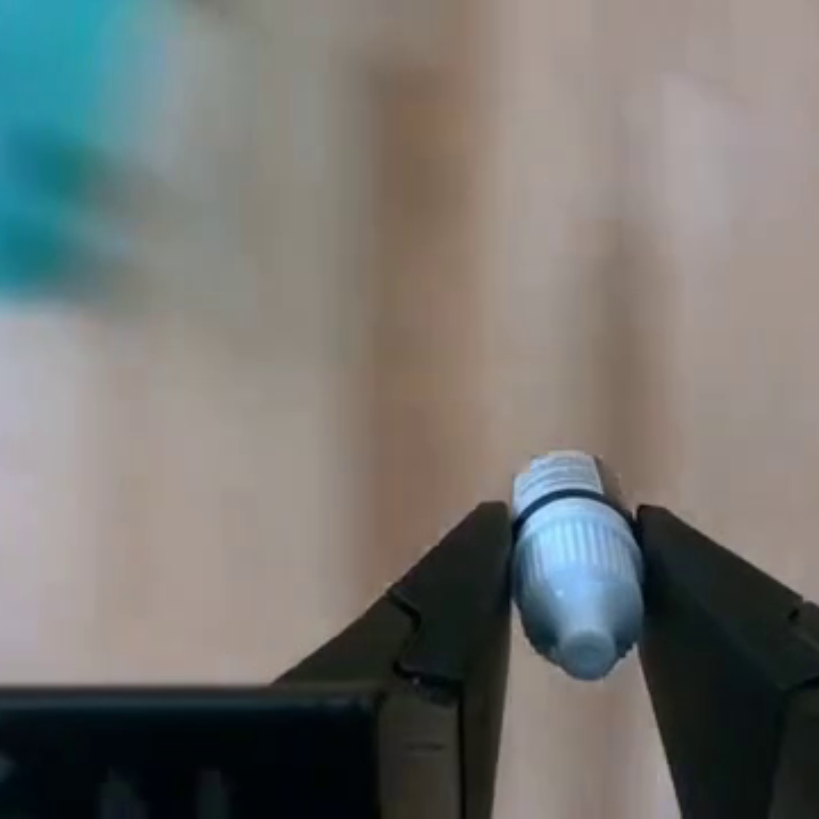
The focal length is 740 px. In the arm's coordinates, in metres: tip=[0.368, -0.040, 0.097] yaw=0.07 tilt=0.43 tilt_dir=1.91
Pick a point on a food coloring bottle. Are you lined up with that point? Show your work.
Food coloring bottle: at (572, 558)
Going straight down, the gripper lands at: (585, 545)
Offset right in the image ≈ -0.001 m
Offset up in the image ≈ 0.000 m
Image right, in the arm's axes = (cos(yaw), sin(yaw)) = (cos(0.07), sin(0.07)) = (0.998, 0.070)
Image up, in the arm's axes = (-sin(yaw), cos(yaw)) = (-0.070, 0.998)
Move = offset right × image right + offset up × image up = -0.001 × (0.998, 0.070) + 0.000 × (-0.070, 0.998) = (-0.001, 0.000) m
Goal = tip + move = (0.368, -0.040) + (-0.001, 0.000) = (0.367, -0.040) m
Length of the move = √((-0.001)² + 0.000²) = 0.001 m
Lined up (within 0.02 m)? 0.001 < 0.02, so yes
